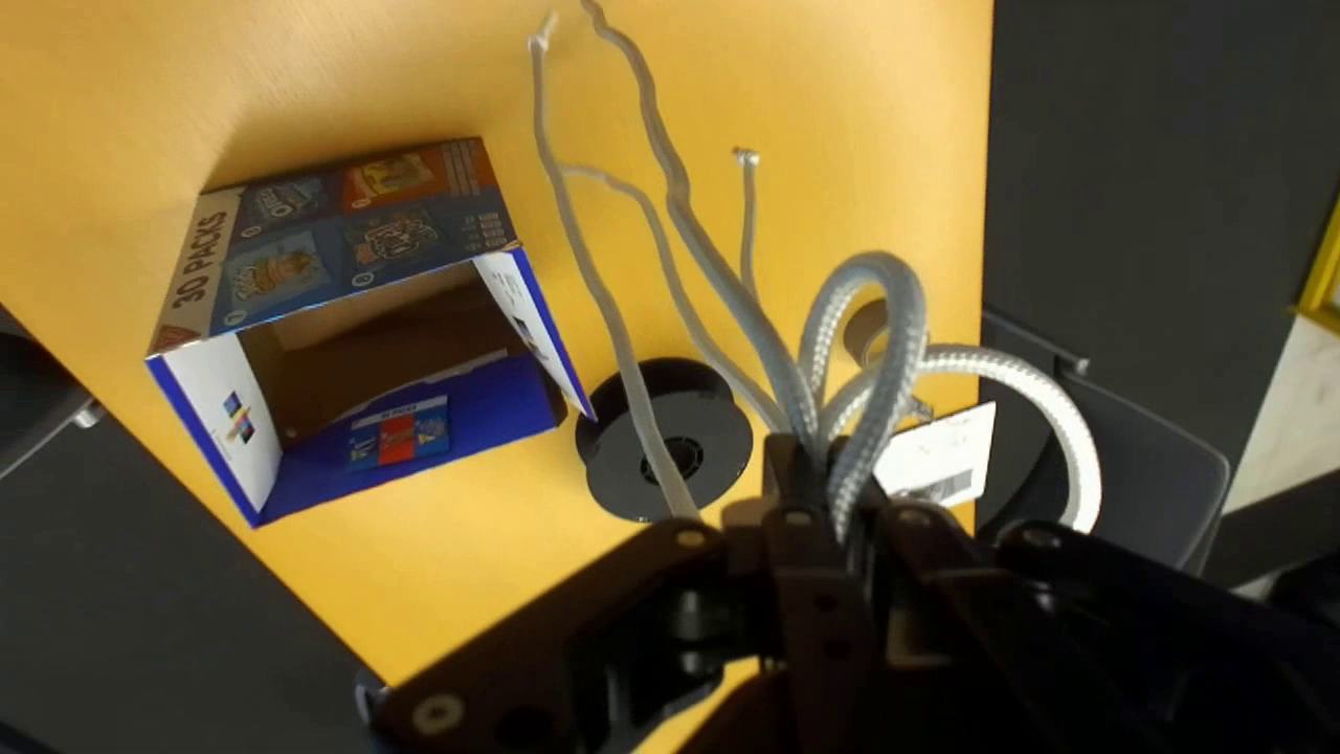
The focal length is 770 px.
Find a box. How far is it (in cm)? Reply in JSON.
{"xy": [356, 230], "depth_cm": 53.5}
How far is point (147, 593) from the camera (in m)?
1.94
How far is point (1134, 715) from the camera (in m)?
0.08
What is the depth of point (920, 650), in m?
0.11
